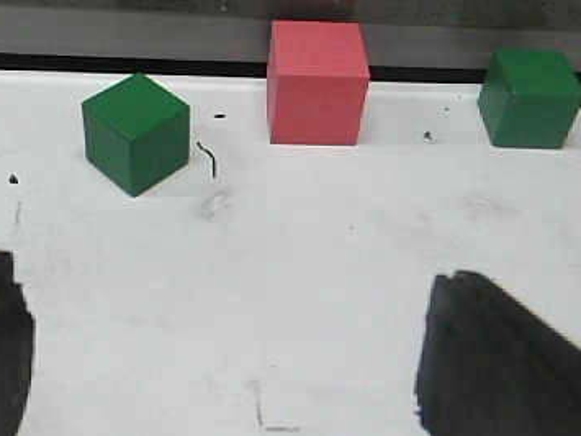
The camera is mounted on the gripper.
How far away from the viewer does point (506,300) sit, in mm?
103mm

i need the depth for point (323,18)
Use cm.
54.5cm

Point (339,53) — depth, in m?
0.509m

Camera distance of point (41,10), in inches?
20.8in

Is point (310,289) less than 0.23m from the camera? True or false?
false

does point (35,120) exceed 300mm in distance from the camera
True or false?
true

